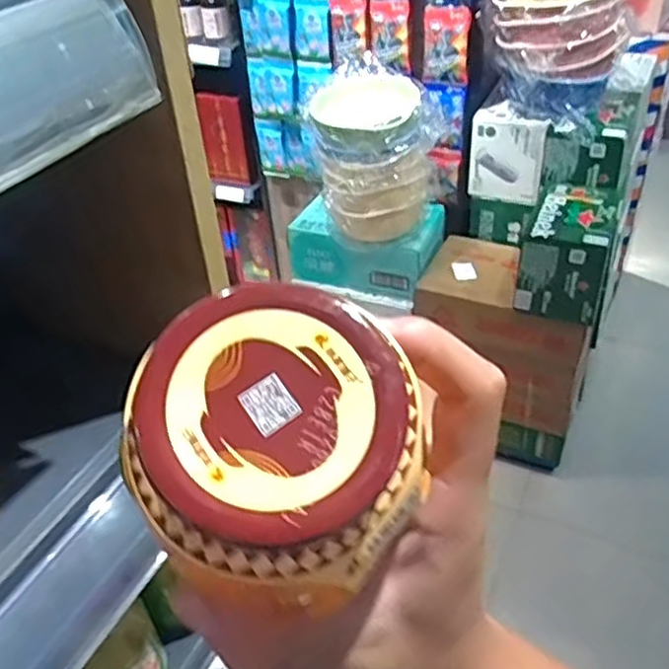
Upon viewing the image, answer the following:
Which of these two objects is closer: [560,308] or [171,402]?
[171,402]

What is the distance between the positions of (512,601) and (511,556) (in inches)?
4.72

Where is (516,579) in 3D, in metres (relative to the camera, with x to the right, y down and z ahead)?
(0.448, 0.603, 1.709)

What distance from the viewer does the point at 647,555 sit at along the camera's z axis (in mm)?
1740

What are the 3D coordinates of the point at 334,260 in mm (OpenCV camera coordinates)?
(-1, -188, 1777)

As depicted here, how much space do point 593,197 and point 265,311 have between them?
61.28 inches

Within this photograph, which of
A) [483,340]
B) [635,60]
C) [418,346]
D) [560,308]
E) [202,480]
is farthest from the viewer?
[635,60]

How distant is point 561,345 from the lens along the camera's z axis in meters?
1.59

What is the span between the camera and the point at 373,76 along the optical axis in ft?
5.37

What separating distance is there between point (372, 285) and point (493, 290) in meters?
0.30

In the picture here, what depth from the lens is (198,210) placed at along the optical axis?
317mm

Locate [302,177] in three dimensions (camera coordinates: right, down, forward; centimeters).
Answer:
(-9.2, -45.2, 199.6)

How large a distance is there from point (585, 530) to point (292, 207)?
4.003ft

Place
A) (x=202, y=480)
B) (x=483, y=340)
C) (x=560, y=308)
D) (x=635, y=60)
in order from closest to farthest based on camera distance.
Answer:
(x=202, y=480)
(x=560, y=308)
(x=483, y=340)
(x=635, y=60)

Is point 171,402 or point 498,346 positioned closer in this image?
point 171,402

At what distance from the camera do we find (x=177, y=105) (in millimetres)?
286

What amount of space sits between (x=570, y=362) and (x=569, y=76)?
0.64 m

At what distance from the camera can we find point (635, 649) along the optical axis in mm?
1616

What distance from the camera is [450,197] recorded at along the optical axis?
5.909 feet

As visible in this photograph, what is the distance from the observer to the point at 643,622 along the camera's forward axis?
1.66 metres

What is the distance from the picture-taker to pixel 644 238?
8.344 feet

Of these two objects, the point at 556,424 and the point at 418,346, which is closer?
the point at 418,346

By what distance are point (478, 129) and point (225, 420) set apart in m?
1.65
